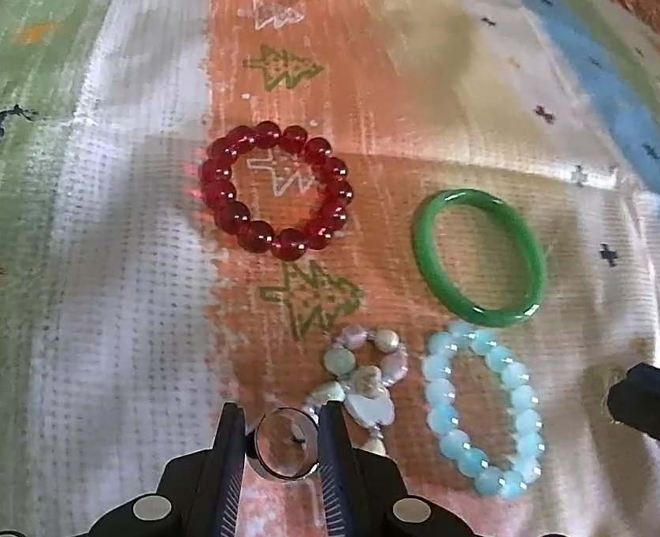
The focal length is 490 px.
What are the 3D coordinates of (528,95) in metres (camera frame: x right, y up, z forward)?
(0.149, 0.129, 0.323)

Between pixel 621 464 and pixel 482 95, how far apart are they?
0.782 feet

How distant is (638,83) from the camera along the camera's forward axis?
448 mm

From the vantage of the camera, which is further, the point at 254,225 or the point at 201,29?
the point at 201,29

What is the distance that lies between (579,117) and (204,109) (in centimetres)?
28.4

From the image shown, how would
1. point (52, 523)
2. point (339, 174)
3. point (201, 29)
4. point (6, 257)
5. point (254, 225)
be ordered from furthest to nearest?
point (201, 29) → point (339, 174) → point (254, 225) → point (6, 257) → point (52, 523)

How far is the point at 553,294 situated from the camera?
0.236 meters

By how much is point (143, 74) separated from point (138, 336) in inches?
5.62

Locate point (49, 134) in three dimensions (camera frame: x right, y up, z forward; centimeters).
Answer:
(-12.5, 6.3, 18.7)

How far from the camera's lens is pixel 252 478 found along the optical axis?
149 millimetres

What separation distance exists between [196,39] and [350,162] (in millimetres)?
116

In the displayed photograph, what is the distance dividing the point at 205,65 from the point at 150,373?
0.168 m

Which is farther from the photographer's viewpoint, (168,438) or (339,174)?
(339,174)

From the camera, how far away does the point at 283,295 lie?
18.9 centimetres

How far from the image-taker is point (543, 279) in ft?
0.761

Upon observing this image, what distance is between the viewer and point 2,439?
0.407 feet

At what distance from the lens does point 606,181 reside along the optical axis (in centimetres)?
30.1

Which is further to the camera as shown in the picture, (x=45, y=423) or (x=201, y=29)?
(x=201, y=29)

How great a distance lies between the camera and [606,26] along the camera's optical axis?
52.4 cm

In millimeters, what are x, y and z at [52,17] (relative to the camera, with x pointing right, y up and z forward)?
(-160, 154, 226)

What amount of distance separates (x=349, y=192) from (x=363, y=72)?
0.100 m

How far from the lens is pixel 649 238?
0.964ft

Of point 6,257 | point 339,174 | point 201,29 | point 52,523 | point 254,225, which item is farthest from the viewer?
point 201,29
